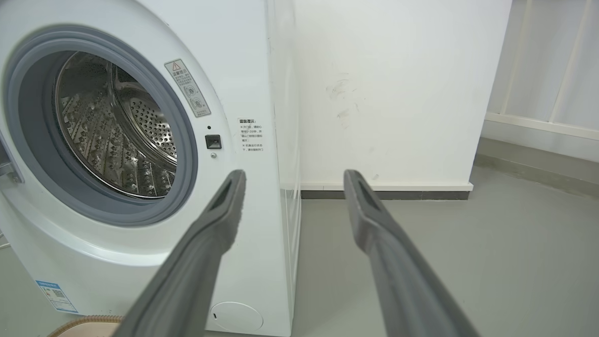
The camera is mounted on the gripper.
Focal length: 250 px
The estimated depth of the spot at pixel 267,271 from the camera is 18.4 in.
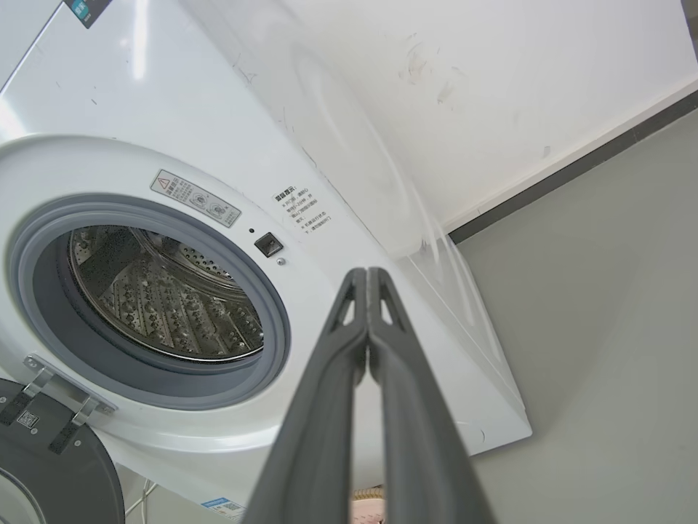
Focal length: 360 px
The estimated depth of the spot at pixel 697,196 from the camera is 24.7 in.
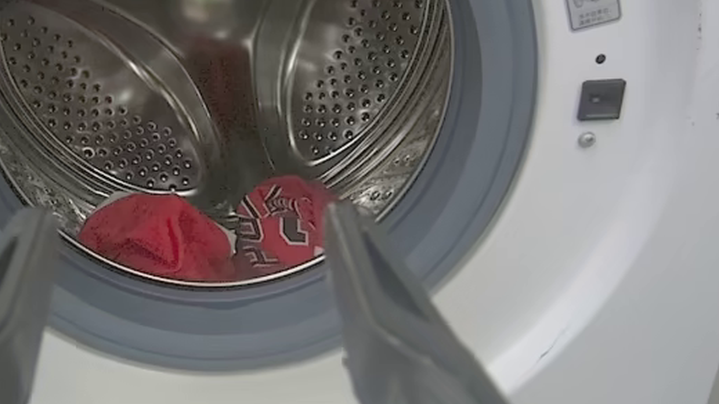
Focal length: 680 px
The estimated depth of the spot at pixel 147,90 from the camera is 28.8 in.
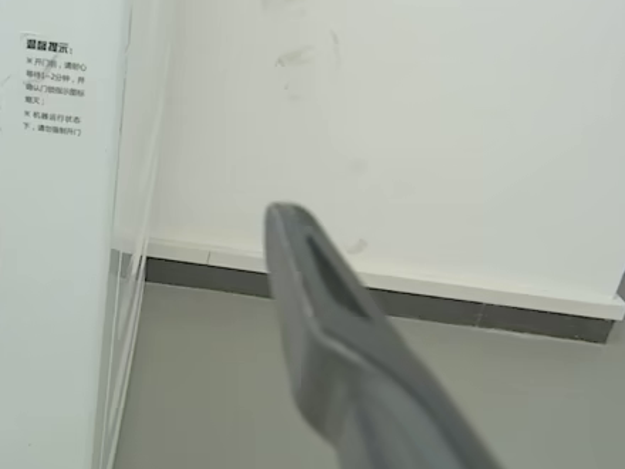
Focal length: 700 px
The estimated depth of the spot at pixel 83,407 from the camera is 16.4 in.
